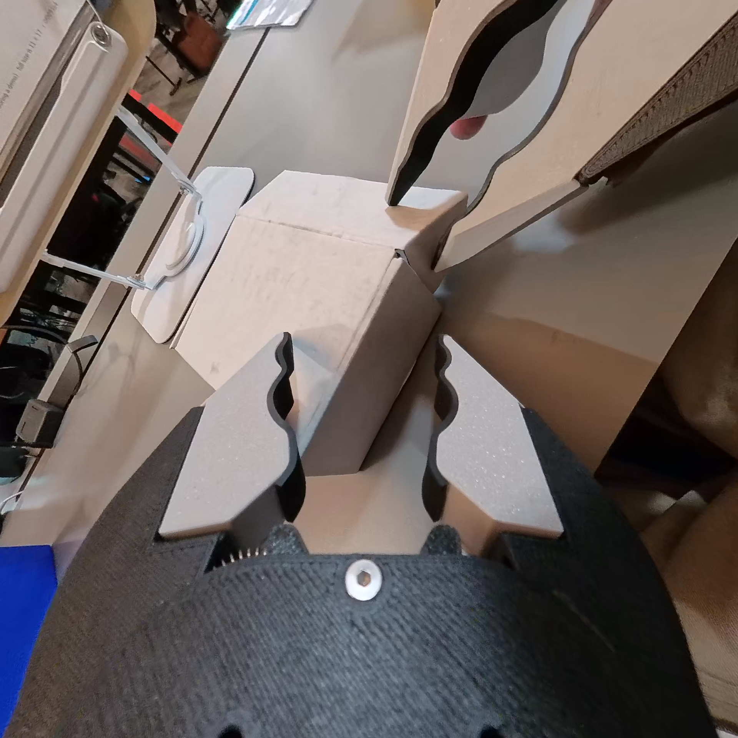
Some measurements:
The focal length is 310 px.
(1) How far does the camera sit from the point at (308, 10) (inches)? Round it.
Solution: Roughly 16 inches.
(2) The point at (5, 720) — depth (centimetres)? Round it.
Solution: Roughly 22 centimetres.
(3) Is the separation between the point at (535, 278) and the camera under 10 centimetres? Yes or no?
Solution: No.
